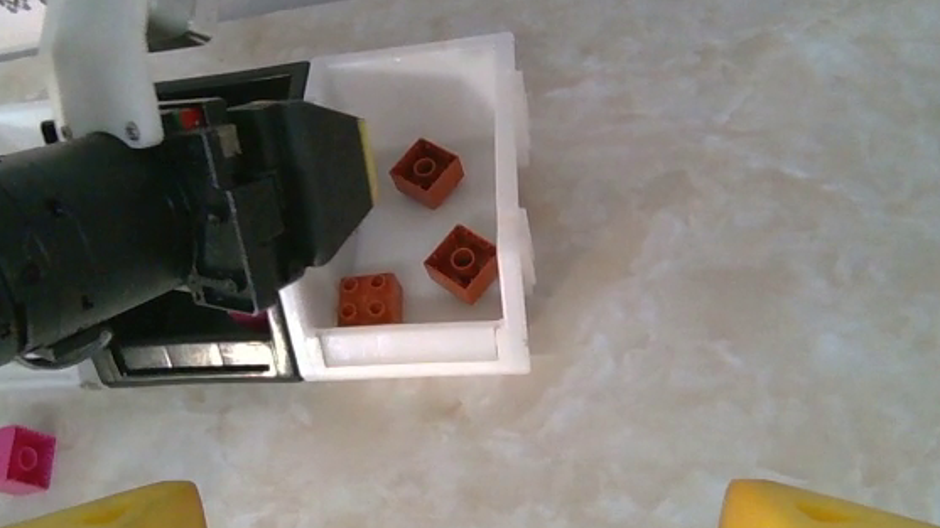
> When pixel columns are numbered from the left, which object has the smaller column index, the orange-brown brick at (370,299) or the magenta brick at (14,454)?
the magenta brick
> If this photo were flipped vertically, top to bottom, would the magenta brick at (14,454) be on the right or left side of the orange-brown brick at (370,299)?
left
